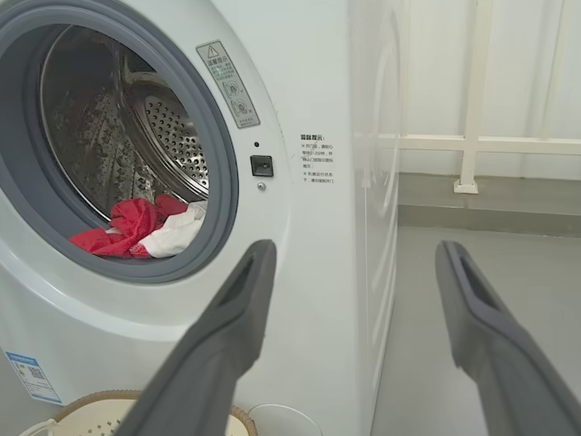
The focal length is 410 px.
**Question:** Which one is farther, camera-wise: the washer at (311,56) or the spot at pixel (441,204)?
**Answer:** The spot at pixel (441,204).

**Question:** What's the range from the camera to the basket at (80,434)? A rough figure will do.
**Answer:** 0.57m.

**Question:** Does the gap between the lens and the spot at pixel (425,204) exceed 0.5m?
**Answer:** Yes.

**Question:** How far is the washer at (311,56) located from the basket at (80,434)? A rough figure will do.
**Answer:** 0.57m.

